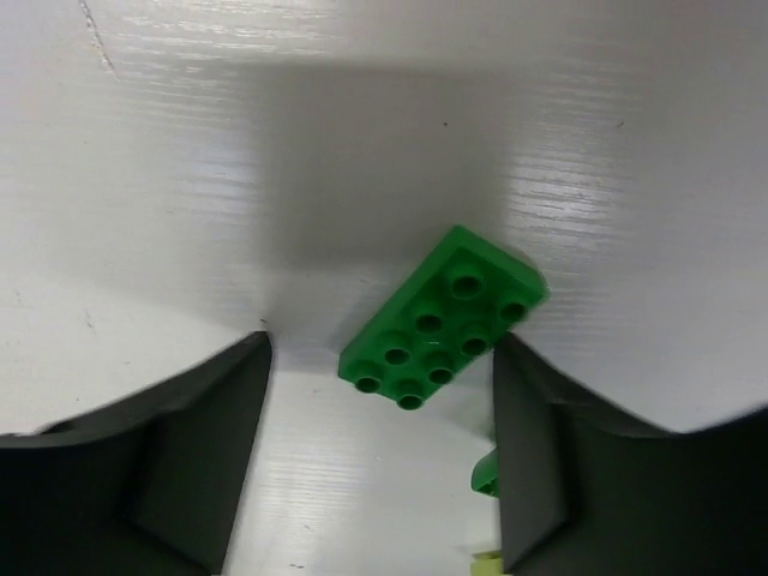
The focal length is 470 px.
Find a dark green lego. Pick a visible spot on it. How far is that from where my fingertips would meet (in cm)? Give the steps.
Where the fingertips would meet: pixel (364, 345), depth ≈ 14.9 cm
Dark green lego: pixel (471, 291), depth ≈ 12.5 cm
Forward = object depth − fingertip depth = 12.5 − 14.9 = -2.4 cm
Right of the fingertips ≈ 2.9 cm
Down from the fingertips ≈ -1.7 cm
Distance = √(forward² + right² + down²) = √((-2.4)² + 2.9² + (-1.7)²) = 4.1 cm
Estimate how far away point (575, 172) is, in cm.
11.2
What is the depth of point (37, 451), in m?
0.060
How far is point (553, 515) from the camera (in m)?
0.078
